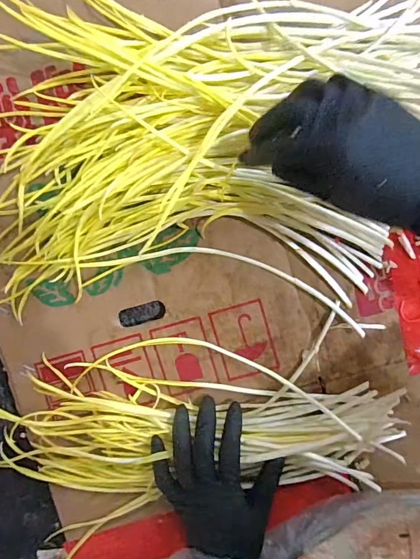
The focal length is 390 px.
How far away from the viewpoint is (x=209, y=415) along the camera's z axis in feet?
1.23

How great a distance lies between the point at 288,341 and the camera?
1.244ft

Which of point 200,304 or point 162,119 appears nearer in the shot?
point 162,119

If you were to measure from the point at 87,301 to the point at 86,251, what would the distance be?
52mm

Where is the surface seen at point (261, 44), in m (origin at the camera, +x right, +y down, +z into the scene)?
(0.044, -0.201, 0.333)

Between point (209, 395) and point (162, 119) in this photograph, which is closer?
point (162, 119)

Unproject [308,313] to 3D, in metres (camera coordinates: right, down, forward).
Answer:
(0.093, 0.032, 0.377)

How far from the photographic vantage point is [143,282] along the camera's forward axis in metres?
0.38

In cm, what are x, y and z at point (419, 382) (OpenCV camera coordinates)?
(19.8, 9.7, 37.8)

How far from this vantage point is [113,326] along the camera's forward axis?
15.20 inches

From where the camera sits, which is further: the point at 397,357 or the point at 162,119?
the point at 397,357

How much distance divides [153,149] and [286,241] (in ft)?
0.47

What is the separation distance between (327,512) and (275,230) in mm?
270

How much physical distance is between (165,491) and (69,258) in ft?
0.78

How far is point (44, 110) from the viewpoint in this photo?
0.35 m

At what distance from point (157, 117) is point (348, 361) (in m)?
0.28

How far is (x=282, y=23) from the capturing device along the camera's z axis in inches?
12.52

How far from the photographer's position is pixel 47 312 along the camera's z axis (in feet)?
1.25

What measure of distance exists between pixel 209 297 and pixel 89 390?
5.89 inches

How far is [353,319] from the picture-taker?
1.194ft

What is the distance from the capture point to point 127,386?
1.274ft
